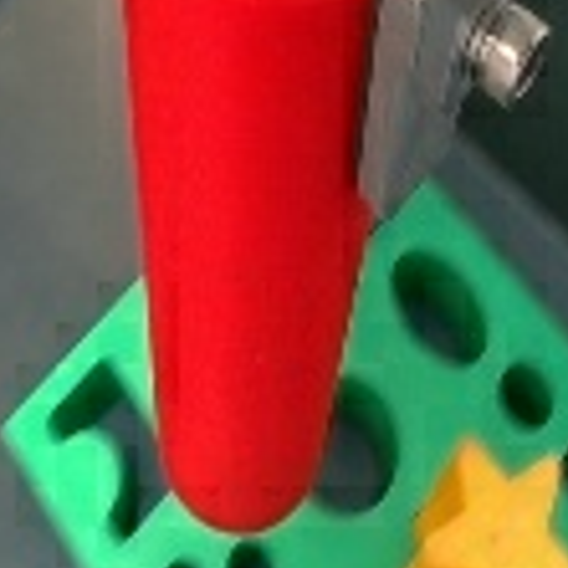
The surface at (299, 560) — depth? 0.375 m
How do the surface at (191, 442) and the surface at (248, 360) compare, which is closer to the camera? The surface at (248, 360)
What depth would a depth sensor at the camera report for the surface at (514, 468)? 0.388 m
